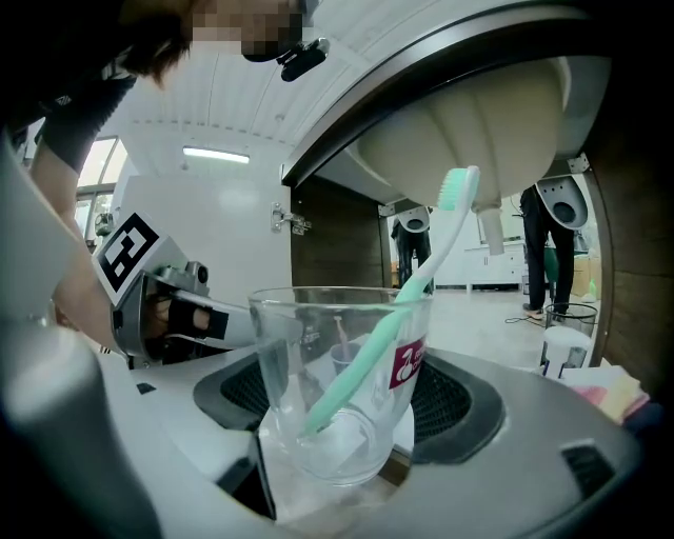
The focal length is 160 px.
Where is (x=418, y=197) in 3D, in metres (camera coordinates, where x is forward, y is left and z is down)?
(0.342, -0.195, -0.173)

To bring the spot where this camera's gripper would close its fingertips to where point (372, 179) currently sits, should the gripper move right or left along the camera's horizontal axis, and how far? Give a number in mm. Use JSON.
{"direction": "right", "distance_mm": 117}

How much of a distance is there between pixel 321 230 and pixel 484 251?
2.92m

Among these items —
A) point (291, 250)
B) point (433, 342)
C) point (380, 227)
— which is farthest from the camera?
point (433, 342)

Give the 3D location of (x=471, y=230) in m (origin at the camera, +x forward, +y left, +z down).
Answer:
(2.656, -2.730, -0.798)

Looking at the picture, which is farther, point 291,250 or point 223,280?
point 291,250

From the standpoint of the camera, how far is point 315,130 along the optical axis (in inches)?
9.60

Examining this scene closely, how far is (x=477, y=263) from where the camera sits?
84.90 inches

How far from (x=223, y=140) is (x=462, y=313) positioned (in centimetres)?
403.3

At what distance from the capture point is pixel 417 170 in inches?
10.01

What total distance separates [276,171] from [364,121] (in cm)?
396.2

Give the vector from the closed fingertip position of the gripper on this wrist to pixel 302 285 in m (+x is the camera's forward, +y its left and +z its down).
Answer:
(0.275, 0.079, -0.012)

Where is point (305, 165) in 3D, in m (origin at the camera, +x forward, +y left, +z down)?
(0.286, 0.065, -0.209)

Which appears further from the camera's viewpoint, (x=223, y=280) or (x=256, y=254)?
(x=256, y=254)

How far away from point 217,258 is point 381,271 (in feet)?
1.73

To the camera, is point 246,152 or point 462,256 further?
point 462,256

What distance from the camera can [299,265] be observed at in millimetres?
378

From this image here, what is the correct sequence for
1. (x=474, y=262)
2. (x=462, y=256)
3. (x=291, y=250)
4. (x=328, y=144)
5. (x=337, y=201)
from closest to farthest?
(x=328, y=144) → (x=291, y=250) → (x=337, y=201) → (x=474, y=262) → (x=462, y=256)

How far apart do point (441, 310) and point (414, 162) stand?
1.74 metres

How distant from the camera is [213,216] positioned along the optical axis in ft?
0.81

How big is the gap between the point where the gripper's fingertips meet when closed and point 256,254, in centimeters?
25.7

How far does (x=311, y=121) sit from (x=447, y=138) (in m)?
2.89

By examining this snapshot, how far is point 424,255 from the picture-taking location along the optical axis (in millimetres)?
1584

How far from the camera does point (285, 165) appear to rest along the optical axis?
13.58 inches

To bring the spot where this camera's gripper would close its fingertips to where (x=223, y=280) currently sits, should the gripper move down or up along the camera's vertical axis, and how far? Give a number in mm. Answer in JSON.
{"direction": "up", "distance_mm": 32}

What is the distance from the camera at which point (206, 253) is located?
0.785 feet

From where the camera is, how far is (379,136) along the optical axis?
0.778 ft
